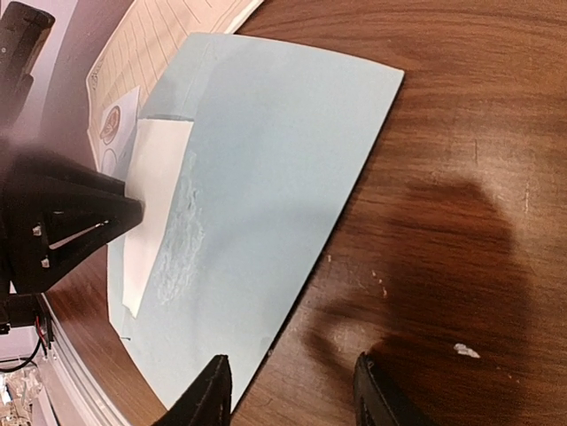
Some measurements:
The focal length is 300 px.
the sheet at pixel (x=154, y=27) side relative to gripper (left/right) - Left
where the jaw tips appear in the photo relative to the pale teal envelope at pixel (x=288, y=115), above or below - Below
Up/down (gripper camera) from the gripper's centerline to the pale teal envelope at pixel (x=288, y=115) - Up
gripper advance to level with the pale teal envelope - 5.7 centimetres
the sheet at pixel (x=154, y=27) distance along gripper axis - 16.3 centimetres
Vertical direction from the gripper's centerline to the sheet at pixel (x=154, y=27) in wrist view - Up
